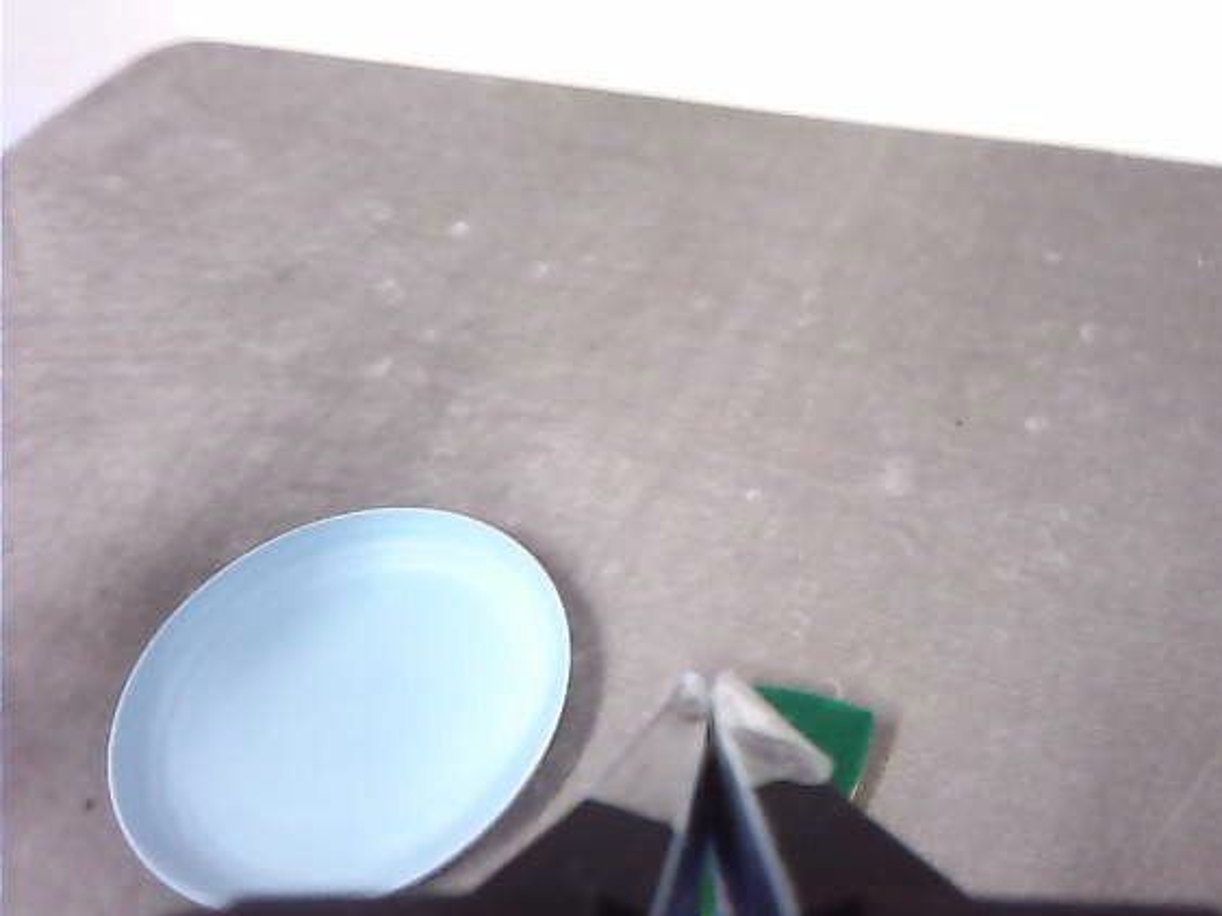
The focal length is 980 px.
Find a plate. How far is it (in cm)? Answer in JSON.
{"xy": [339, 710], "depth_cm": 44.6}
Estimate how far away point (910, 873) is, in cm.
8.4
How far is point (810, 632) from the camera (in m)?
0.46
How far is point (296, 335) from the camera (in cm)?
63.2
